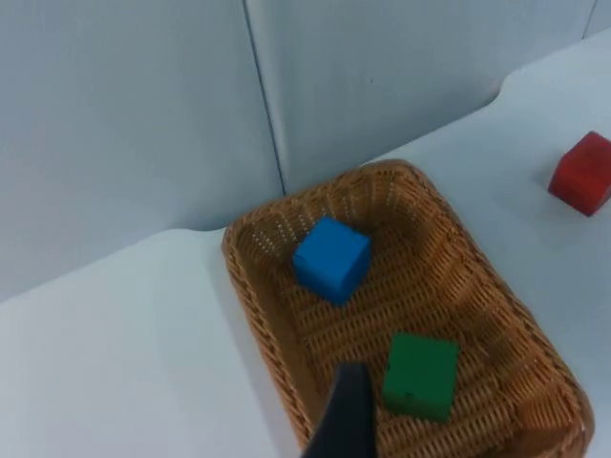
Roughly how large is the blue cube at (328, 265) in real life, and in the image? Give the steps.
Actual span ≈ 6.8 cm
Edge pixels: (313, 292), (350, 227)
Apparent span = √((350 - 313)² + (292 - 227)²) = 75 px
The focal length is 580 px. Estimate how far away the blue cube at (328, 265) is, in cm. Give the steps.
Distance = focal length · actual span / apparent span = 580 · 6.8 / 75 = 52.6 cm
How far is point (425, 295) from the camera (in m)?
0.525
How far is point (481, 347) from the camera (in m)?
0.489
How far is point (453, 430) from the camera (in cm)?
46.0
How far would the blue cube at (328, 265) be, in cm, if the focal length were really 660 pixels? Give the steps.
Distance = focal length · actual span / apparent span = 660 · 6.8 / 75 = 59.8 cm
